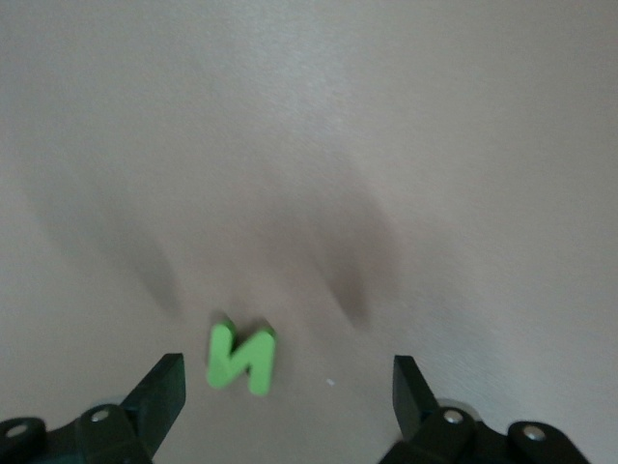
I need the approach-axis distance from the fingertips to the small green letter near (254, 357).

1.3 cm

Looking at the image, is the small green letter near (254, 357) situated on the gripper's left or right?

left

